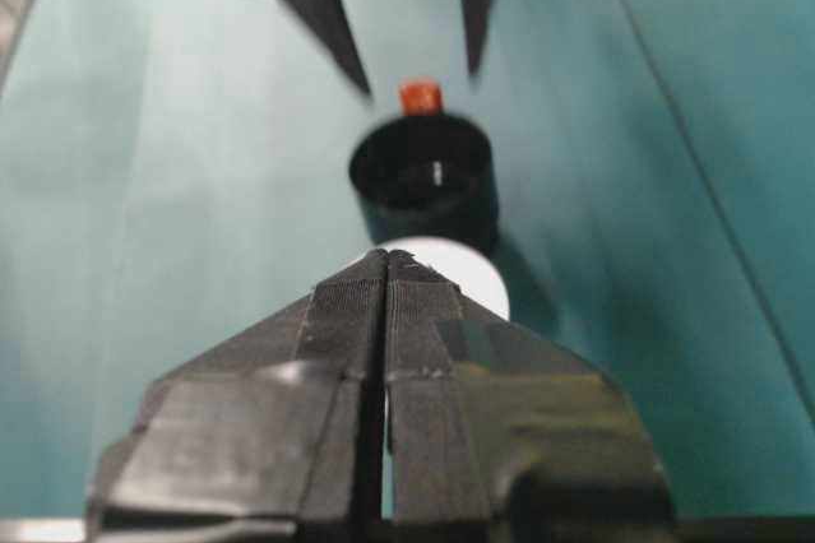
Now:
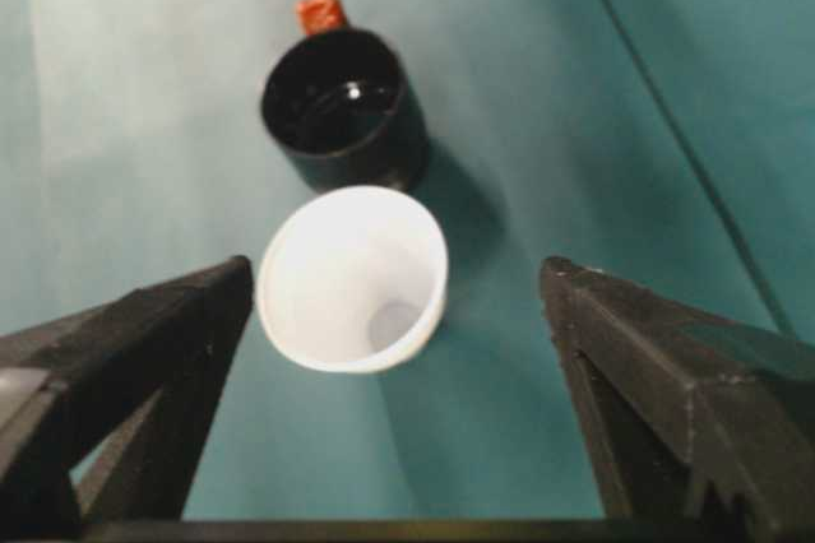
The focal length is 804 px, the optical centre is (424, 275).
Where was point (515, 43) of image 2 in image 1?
[594, 162]
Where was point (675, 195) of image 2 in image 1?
[733, 317]
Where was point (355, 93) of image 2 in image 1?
[438, 174]
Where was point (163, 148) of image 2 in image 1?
[242, 200]
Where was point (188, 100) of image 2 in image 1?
[275, 162]
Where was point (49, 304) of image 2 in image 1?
[97, 319]
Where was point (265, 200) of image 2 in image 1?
[330, 260]
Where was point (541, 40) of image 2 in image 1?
[619, 162]
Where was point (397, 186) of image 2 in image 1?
hidden
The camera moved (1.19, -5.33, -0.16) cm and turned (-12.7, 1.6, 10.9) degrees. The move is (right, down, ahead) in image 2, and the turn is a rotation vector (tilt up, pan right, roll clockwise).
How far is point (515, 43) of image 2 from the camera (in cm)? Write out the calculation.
Same point in image 1: (594, 162)
Lens distortion: small
Without the rotation = (594, 162) rotated by (12.7, -1.6, -10.9) degrees = (537, -57)
Parallax in y = -57 − 43 = -100 px
Pixels from centre = -57 − 275 = -332 px
Depth = (focal length × move down − pixels from centre × move ahead) ÷ parallax = (804 × (-5.33) − (-332) × (-0.16)) ÷ (-100) = (-4285.32 − 53.12) ÷ (-100) = -4338.44 ÷ (-100) = 43.4 cm
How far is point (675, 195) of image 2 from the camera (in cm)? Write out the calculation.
Same point in image 1: (733, 317)
Lens distortion: small
Without the rotation = (733, 317) rotated by (12.7, -1.6, -10.9) degrees = (699, 81)
Parallax in y = 81 − 195 = -114 px
Pixels from centre = 81 − 275 = -194 px
Depth = (focal length × move down − pixels from centre × move ahead) ÷ parallax = (804 × (-5.33) − (-194) × (-0.16)) ÷ (-114) = (-4285.32 − 31.04) ÷ (-114) = -4316.36 ÷ (-114) = 37.9 cm
